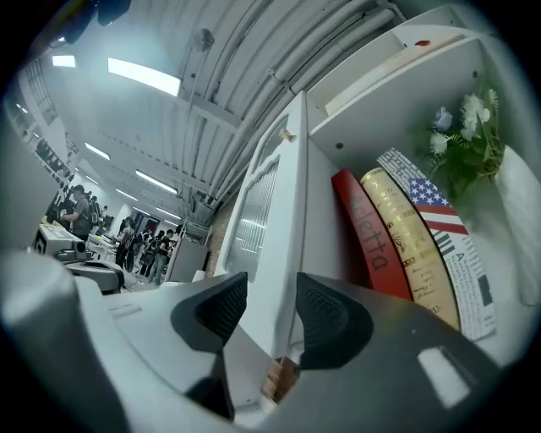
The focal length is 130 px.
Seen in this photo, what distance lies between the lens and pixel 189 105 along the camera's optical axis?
3.391 ft

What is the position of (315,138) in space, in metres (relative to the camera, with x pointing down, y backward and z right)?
(-0.148, -0.224, 0.088)

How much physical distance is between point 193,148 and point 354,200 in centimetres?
254.9

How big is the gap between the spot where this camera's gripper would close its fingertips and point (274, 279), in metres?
0.03

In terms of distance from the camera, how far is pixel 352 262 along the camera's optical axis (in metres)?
0.18

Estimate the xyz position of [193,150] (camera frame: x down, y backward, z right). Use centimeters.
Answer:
(-112.9, -197.0, -140.9)

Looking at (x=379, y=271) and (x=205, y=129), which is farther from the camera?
(x=205, y=129)

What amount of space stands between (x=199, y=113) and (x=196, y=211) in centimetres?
336.0

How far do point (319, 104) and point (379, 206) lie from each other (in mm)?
465

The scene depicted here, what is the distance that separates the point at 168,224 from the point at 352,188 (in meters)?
7.76

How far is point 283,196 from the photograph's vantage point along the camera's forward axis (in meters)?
0.18

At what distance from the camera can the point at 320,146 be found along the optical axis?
0.23 metres

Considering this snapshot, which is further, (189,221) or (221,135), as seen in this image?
(189,221)

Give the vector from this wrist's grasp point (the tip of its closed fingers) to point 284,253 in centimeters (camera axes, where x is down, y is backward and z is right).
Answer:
(-1.0, -2.6, 2.1)

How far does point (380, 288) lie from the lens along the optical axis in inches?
4.03

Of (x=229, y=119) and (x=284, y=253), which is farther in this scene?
(x=229, y=119)

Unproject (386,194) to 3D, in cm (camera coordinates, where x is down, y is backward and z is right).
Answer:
(-2.5, -13.7, 15.7)

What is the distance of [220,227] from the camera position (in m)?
2.27

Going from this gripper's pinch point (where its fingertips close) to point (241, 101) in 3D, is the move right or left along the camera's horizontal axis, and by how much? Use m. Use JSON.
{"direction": "left", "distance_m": 0.337}

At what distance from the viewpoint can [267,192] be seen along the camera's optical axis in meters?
0.27

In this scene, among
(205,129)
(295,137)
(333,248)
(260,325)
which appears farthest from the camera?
(205,129)

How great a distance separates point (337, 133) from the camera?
0.20 meters

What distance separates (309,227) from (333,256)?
0.190 ft

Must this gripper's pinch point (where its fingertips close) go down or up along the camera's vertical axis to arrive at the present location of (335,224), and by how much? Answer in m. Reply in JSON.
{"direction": "up", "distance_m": 0.036}

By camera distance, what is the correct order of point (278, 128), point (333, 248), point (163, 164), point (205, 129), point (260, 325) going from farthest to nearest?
point (163, 164), point (205, 129), point (278, 128), point (333, 248), point (260, 325)

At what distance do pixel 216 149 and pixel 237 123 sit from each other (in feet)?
2.50

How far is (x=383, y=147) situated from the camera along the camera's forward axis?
187 millimetres
